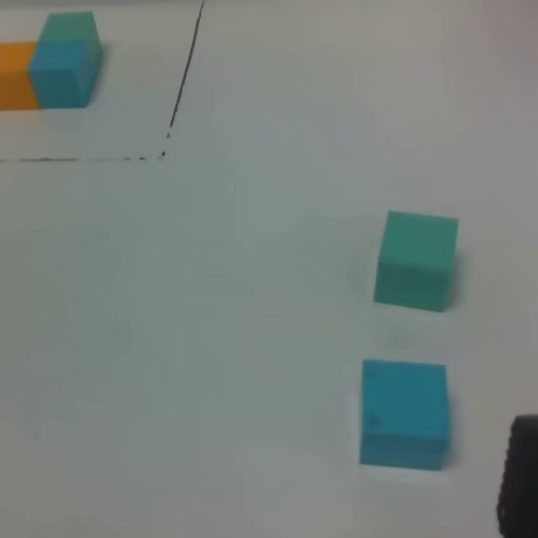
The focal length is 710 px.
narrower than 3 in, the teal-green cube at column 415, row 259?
Yes.
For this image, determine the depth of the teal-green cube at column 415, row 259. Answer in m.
About 0.383 m.
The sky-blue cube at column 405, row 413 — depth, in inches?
About 13.2 in.
